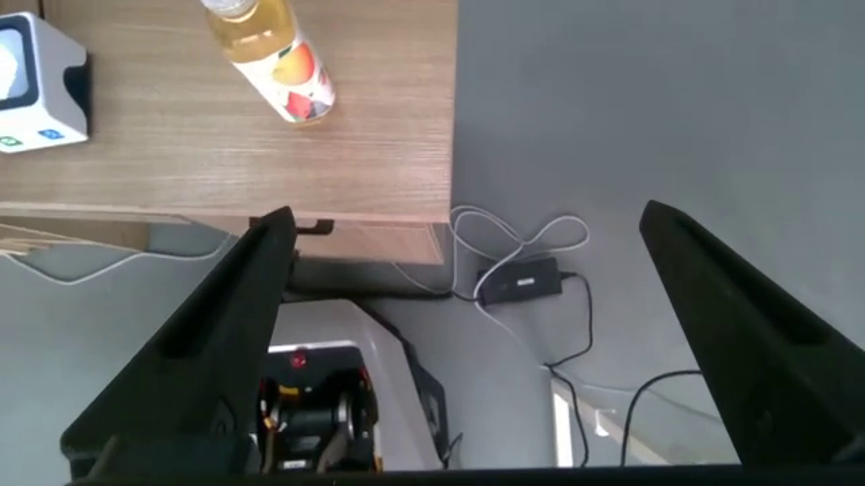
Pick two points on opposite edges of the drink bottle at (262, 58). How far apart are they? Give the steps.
Actual size ≈ 5.8 cm
Endpoints: (240, 71), (304, 35)
Size in the image = √((304 − 240)² + (71 − 35)²) = 73 px
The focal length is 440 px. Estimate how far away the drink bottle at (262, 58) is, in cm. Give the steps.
Depth = focal length × actual size ÷ size in the image = 440 × 5.8 ÷ 73 = 35.0 cm
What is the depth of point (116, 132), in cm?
47.7
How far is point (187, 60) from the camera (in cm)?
48.7
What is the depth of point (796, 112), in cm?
122.8
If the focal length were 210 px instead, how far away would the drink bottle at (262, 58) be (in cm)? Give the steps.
Depth = focal length × actual size ÷ size in the image = 210 × 5.8 ÷ 73 = 16.7 cm
